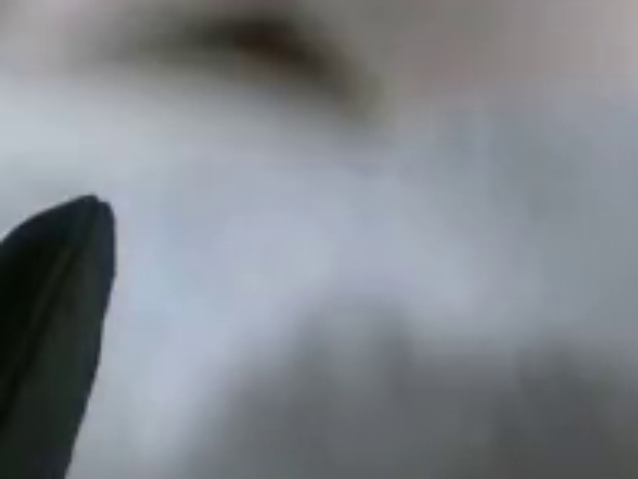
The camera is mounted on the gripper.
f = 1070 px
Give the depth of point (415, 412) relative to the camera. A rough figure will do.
I'd estimate 76cm.
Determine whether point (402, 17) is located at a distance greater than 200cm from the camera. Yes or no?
No
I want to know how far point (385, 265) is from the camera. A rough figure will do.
Estimated at 77cm.
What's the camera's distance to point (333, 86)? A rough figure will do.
It's about 64cm away.
